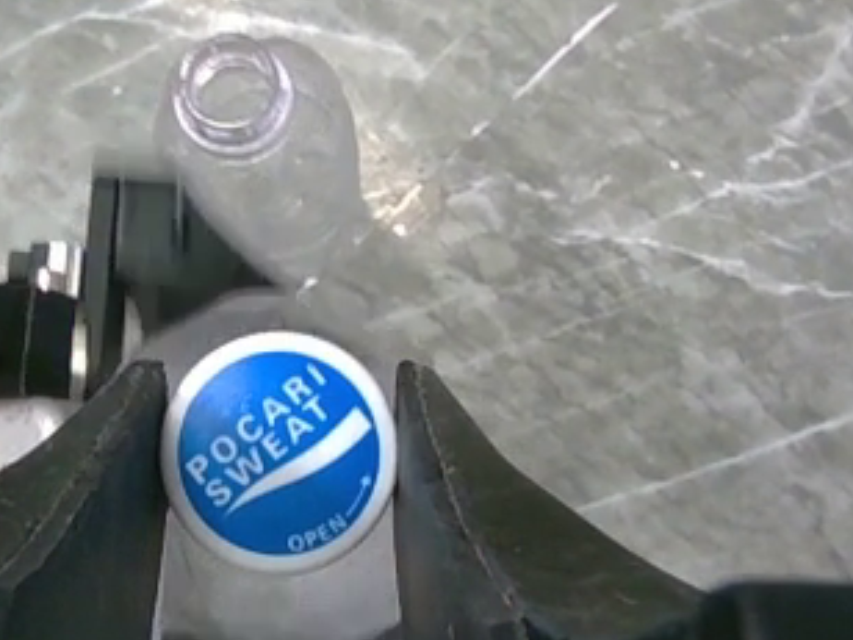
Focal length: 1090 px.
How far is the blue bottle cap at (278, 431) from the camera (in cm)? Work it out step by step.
True size ≈ 2.8 cm
Edges: (278, 333), (278, 572)
Size in the image = 572 − 333 = 239 px
Depth = focal length × true size ÷ size in the image = 1090 × 2.8 ÷ 239 = 12.8 cm
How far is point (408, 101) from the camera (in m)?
0.482
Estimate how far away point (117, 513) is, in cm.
11.0
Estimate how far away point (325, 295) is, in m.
0.475
